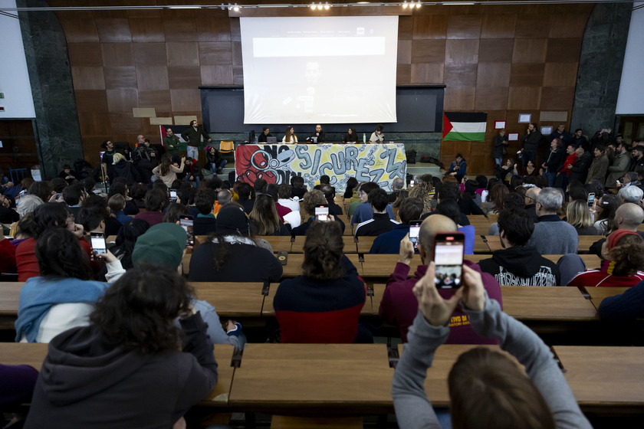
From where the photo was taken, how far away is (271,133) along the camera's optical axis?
1101 centimetres

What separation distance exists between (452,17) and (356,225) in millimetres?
8441

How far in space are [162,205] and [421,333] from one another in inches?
151

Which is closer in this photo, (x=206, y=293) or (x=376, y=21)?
(x=206, y=293)

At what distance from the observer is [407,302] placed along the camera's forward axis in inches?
71.0

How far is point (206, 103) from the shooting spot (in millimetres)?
10789

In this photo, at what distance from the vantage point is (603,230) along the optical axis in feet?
13.3

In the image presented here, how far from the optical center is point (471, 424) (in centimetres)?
72

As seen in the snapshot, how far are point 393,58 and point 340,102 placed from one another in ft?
5.68

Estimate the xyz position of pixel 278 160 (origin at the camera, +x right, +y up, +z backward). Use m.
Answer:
(-0.97, 1.21, -9.16)

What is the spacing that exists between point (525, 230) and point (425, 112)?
8.96m

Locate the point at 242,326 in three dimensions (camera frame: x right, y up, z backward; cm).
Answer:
(-48, -67, -246)

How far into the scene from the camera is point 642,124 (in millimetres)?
9625

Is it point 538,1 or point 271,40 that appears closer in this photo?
point 538,1

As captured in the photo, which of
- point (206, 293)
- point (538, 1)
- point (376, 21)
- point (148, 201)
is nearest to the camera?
point (206, 293)

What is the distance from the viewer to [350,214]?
542 centimetres

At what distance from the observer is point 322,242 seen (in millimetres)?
1944

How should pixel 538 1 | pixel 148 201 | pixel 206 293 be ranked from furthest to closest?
pixel 538 1 > pixel 148 201 > pixel 206 293

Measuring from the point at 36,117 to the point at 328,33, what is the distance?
288 inches

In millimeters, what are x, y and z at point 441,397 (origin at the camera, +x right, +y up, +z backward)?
(414, -637, -1424)

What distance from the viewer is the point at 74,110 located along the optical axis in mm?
10797

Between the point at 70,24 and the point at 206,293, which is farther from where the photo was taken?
the point at 70,24

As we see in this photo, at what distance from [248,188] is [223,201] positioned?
0.69 m
